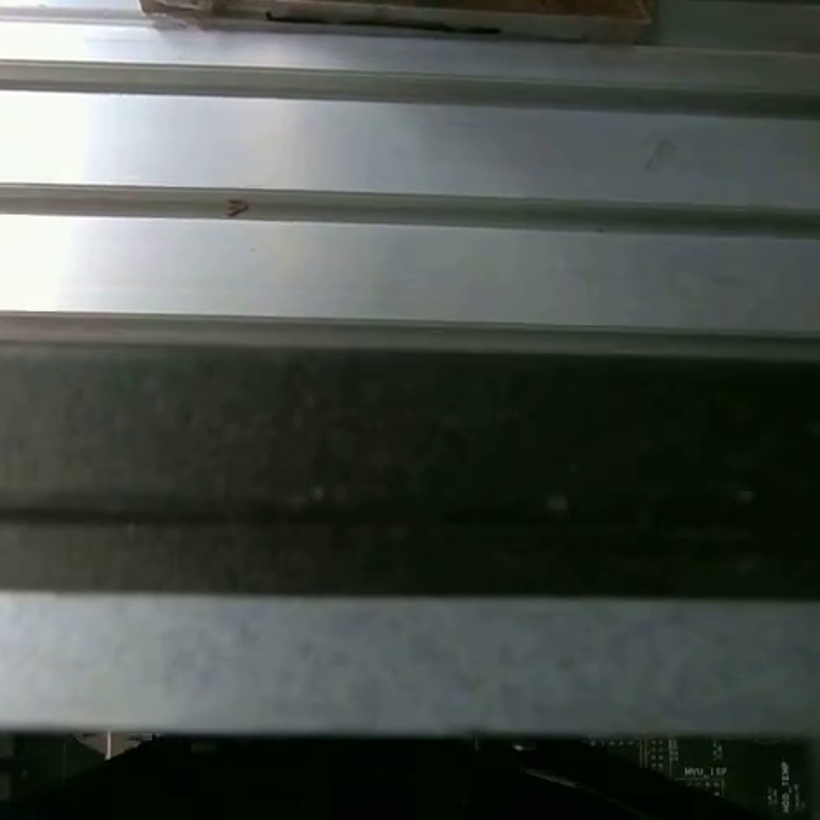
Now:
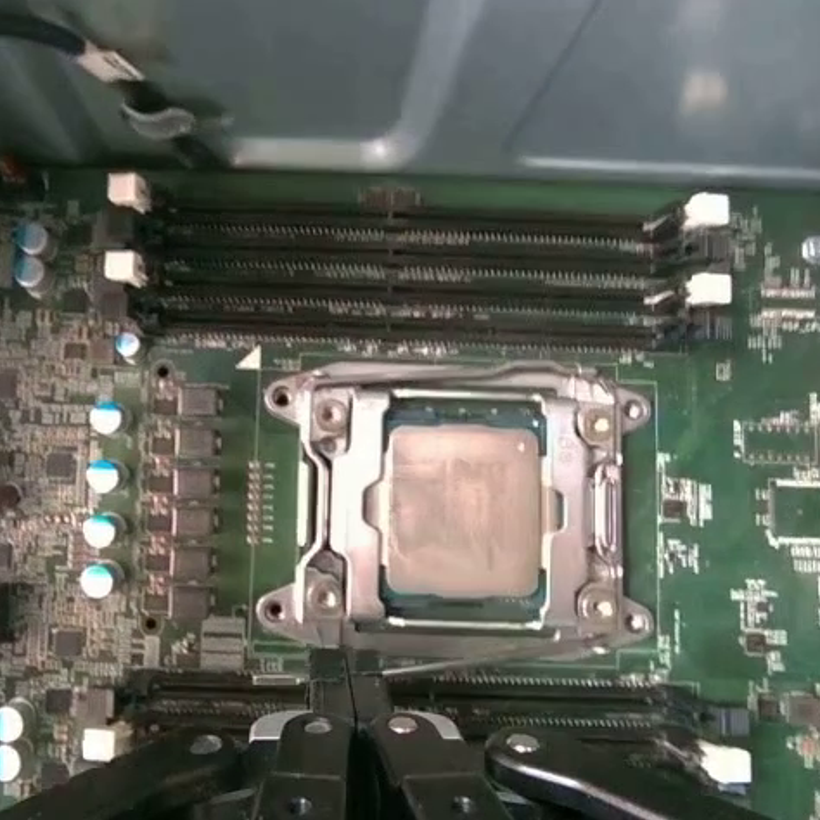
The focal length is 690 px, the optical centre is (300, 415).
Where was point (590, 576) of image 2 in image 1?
out of view
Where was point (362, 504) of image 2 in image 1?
out of view
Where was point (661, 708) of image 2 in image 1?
out of view
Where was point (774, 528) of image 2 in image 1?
out of view
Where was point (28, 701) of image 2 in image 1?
out of view
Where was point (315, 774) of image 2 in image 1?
on the gripper
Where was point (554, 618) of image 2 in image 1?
out of view
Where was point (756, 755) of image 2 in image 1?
out of view
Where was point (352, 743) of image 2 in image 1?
on the gripper
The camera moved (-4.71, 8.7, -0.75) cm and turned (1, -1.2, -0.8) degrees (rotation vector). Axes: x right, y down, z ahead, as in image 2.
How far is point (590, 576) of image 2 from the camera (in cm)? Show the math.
Same point in image 1: out of view, so can't triangulate
Depth by eye ≈ 17.5 cm
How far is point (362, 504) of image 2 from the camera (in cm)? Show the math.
Same point in image 1: out of view, so can't triangulate
Depth by eye ≈ 17.5 cm
